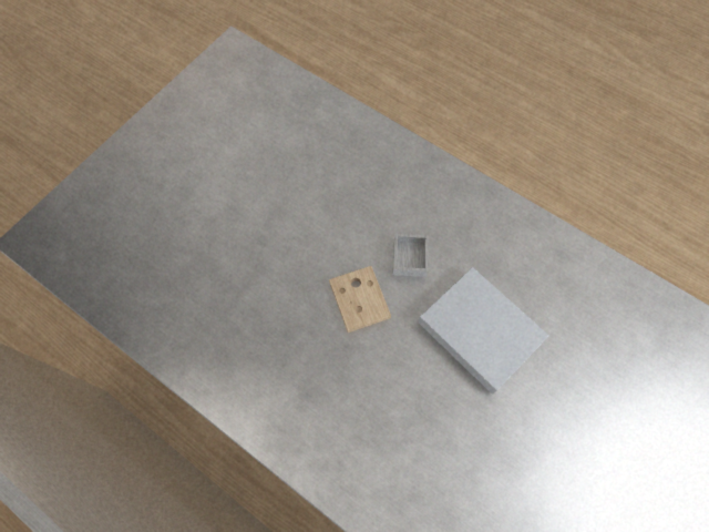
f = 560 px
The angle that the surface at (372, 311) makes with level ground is 0 deg.
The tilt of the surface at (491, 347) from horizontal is 0 deg.
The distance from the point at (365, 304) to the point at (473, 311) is 20 centimetres.
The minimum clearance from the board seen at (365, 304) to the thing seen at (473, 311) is 5 centimetres.
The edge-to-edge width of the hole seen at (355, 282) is 2 centimetres.
